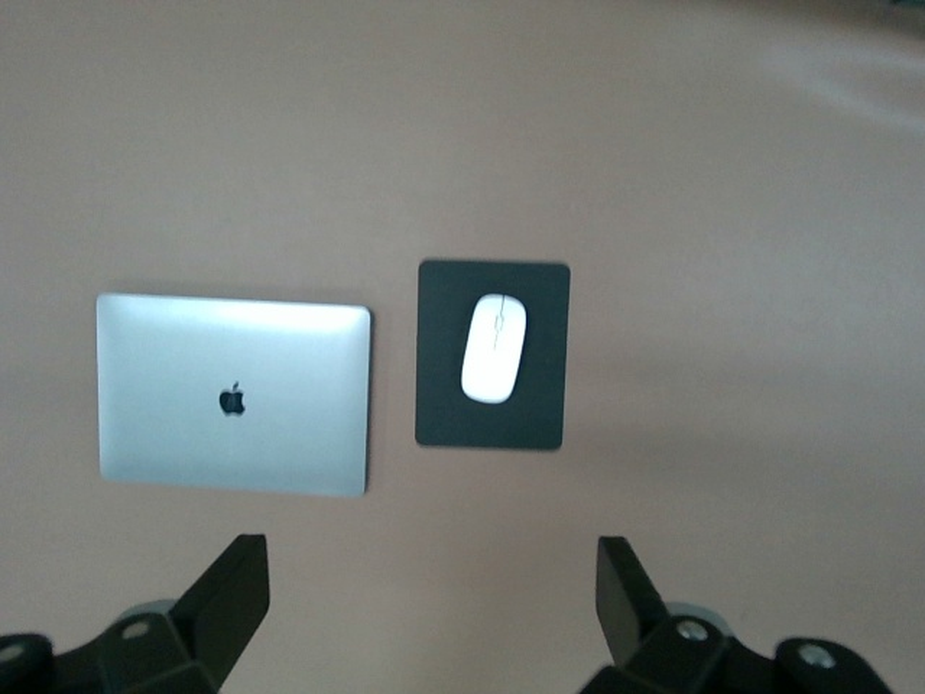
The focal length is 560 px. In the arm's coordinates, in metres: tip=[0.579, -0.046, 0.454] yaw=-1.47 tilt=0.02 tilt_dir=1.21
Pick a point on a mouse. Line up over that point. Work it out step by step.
Mouse: at (495, 349)
Spot straight below the gripper: (466, 379)
Offset right in the image ~ 0.031 m
Offset up in the image ~ 0.032 m
Image right, in the arm's axes = (cos(yaw), sin(yaw)) = (cos(-1.47), sin(-1.47)) = (0.101, -0.995)
Image up, in the arm's axes = (-sin(yaw), cos(yaw)) = (0.995, 0.101)
Move = offset right * image right + offset up * image up = 0.031 * (0.101, -0.995) + 0.032 * (0.995, 0.101) = (0.035, -0.028) m
Target = tip + move = (0.579, -0.046) + (0.035, -0.028) = (0.614, -0.074) m
Length of the move = sqrt(0.035**2 + (-0.028)**2) = 0.045 m
Lined up before moving (within 0.02 m)? 0.045 >= 0.02, so no
